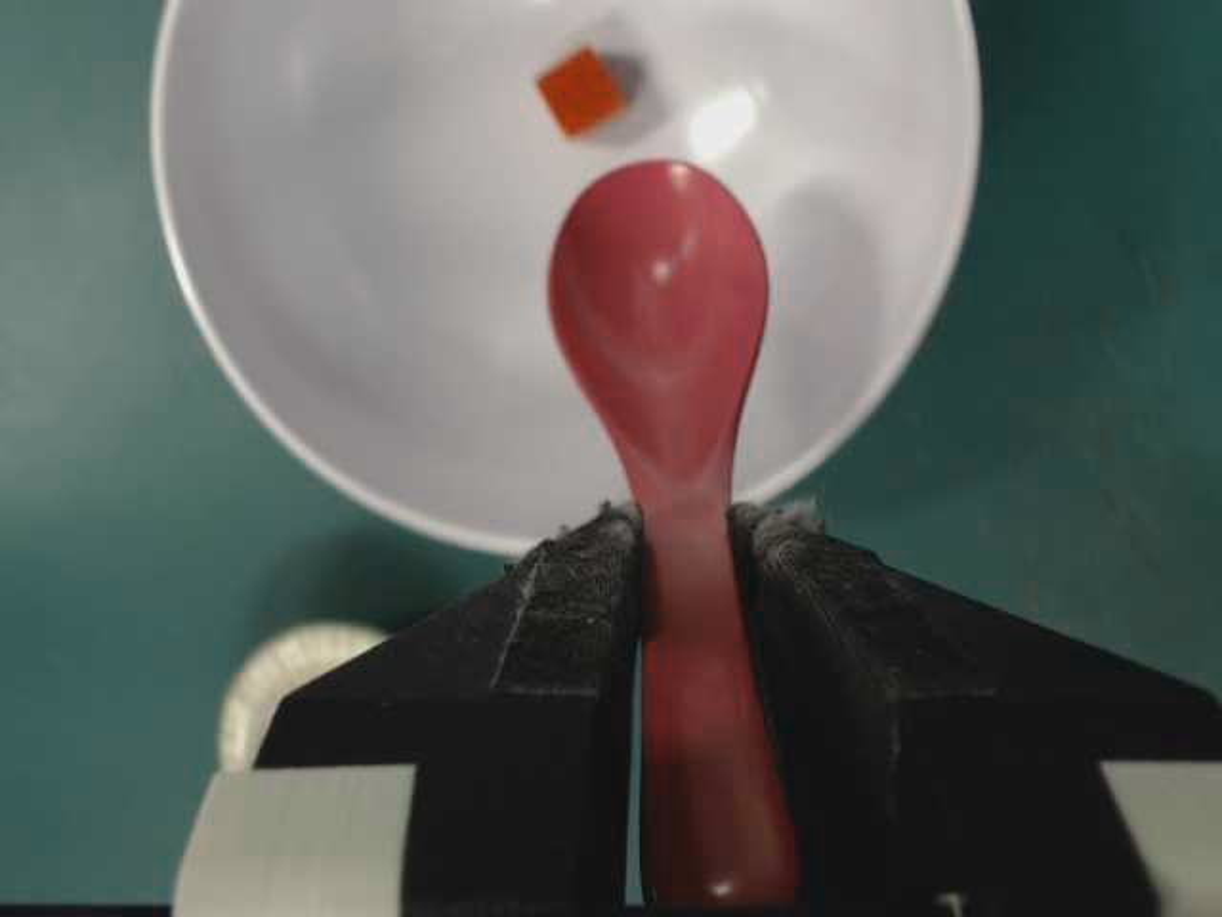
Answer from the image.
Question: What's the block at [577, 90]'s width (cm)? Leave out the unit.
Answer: 1.4

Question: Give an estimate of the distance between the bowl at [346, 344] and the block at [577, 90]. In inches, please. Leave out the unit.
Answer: 2.9

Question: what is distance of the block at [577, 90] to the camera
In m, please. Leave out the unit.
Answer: 0.262

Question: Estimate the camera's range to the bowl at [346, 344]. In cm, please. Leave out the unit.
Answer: 25.7

